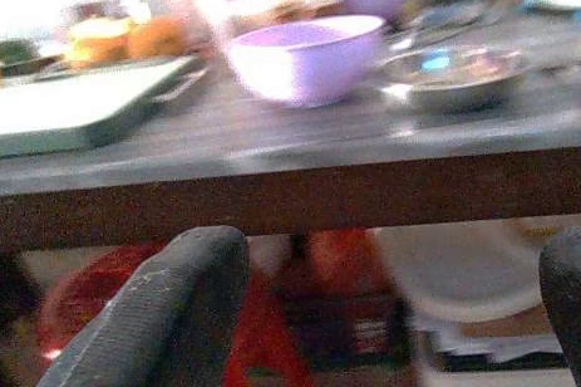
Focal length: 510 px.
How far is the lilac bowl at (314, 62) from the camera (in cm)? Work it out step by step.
True size ≈ 13.1 cm
Endpoints: (236, 73), (379, 54)
Apparent size = √((379 − 236)² + (73 − 54)²) = 144 px
Distance = focal length × true size / apparent size = 510 × 13.1 / 144 = 46.4 cm
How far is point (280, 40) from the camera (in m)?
0.522
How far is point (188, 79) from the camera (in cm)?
58.0
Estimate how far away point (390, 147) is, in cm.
38.4
